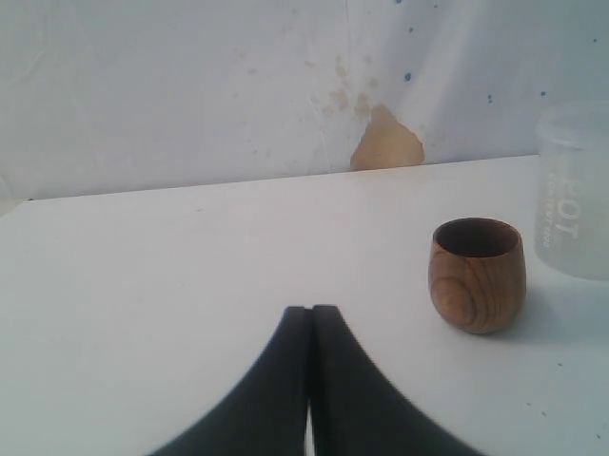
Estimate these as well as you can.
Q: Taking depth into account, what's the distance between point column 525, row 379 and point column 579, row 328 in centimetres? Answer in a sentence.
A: Taking depth into account, point column 525, row 379 and point column 579, row 328 are 7.6 centimetres apart.
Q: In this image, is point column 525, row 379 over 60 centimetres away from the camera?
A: no
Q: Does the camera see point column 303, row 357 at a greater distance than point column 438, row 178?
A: no
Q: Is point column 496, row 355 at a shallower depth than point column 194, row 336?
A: yes
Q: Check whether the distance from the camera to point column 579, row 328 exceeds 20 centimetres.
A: yes
